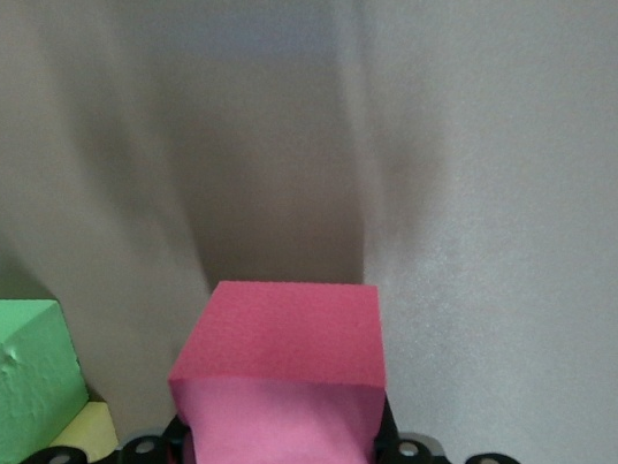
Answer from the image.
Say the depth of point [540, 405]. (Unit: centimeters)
Roughly 20 cm from the viewpoint.
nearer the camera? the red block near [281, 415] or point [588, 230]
The red block near [281, 415] is the nearer one.
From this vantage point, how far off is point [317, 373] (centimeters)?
That's 12 cm.
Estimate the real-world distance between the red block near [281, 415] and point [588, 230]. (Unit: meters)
~0.14 m
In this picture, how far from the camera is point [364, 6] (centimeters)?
Roughly 16 cm.
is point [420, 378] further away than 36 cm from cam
No
